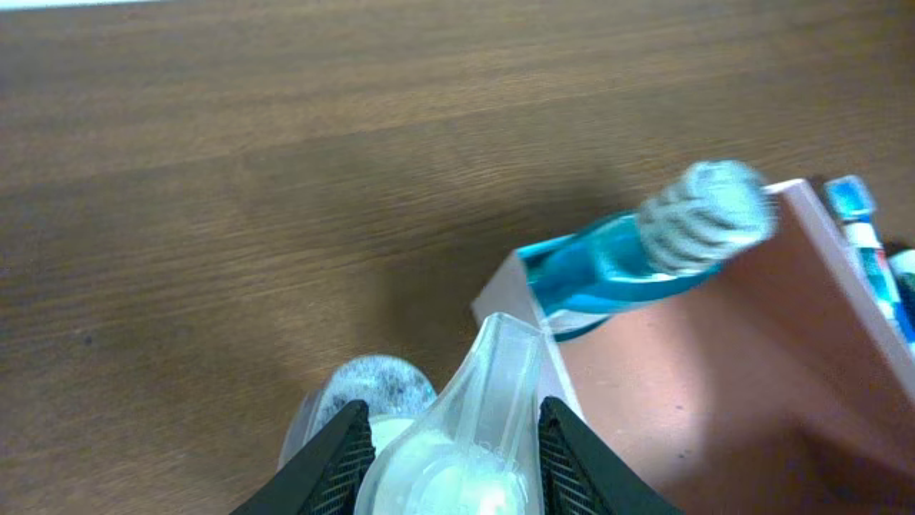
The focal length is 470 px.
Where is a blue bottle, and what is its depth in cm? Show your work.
Position in the image: (649, 251)
Edges: (539, 301), (764, 191)
Size in the image = √((764 − 539)² + (301 − 191)²) = 250 px
Real size ≈ 9.5 cm
Distance = focal length × real size / size in the image = 470 × 9.5 / 250 = 17.9 cm
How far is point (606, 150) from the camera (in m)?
0.375
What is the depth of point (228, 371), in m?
0.263
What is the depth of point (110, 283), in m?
0.269
